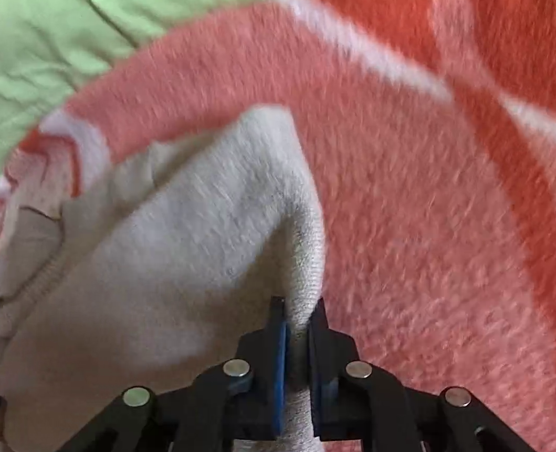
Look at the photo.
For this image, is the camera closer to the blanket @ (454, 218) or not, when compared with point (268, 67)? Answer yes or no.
yes
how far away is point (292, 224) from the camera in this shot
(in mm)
121 mm
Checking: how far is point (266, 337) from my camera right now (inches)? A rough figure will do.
4 in
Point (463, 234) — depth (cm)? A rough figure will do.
11 cm
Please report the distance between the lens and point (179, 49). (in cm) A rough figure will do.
19 cm
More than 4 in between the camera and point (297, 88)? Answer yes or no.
yes
